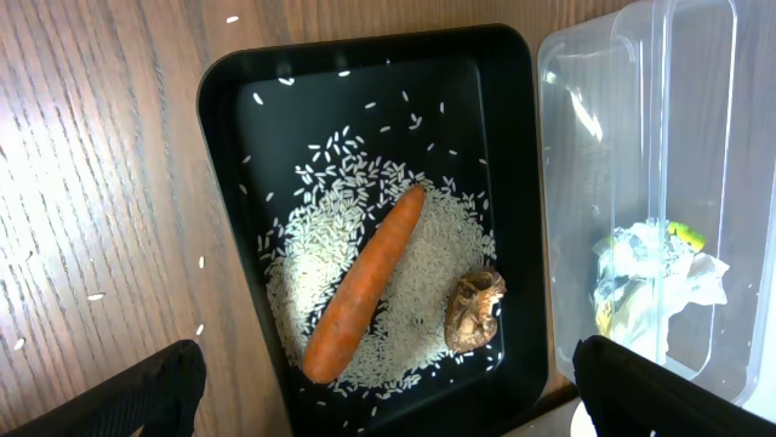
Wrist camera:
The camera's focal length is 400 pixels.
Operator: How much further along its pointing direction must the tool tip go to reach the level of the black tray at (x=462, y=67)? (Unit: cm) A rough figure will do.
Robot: 20
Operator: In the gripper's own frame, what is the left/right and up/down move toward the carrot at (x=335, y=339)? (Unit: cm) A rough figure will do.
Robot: left: 3, then down: 9
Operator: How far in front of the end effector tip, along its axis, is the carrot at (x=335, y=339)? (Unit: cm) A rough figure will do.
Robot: 11
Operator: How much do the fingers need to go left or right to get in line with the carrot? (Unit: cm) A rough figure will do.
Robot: left: 3
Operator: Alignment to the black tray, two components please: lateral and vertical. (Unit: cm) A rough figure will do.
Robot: right: 5, then up: 5
